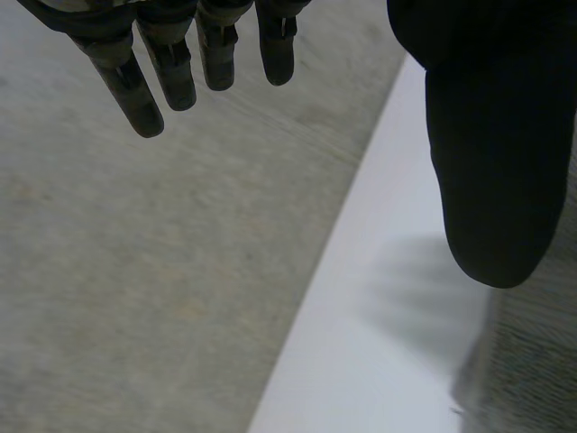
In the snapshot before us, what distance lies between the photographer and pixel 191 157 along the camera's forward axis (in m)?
0.506

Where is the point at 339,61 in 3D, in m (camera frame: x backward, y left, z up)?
(-0.569, -0.081, 0.255)

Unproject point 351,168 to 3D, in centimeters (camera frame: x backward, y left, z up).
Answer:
(-56.5, -9.8, 8.2)

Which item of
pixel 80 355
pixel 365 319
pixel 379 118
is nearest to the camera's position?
pixel 365 319

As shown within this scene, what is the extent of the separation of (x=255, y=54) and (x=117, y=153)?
25.0 centimetres

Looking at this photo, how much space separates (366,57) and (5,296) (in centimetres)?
62.3

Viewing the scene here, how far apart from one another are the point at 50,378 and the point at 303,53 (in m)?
0.580

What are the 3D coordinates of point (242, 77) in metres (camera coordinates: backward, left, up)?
(-0.529, 0.071, 0.214)

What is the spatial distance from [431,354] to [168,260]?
0.366 meters

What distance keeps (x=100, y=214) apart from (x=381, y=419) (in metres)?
0.417

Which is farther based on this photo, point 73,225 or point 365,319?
point 73,225

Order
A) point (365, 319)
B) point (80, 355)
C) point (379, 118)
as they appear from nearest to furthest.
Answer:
point (365, 319)
point (80, 355)
point (379, 118)

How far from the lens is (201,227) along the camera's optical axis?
0.505 metres

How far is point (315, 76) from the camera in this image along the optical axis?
1.831ft

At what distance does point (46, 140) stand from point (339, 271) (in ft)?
1.380

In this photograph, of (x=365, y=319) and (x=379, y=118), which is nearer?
(x=365, y=319)

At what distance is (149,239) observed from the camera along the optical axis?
1.600 feet

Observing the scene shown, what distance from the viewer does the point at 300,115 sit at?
0.549 metres

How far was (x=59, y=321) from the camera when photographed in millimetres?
456

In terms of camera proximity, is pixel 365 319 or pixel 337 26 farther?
pixel 337 26

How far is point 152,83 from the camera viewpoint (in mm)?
497

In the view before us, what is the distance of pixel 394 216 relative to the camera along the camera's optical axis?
1.269 ft

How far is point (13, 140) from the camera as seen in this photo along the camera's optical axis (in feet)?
1.484
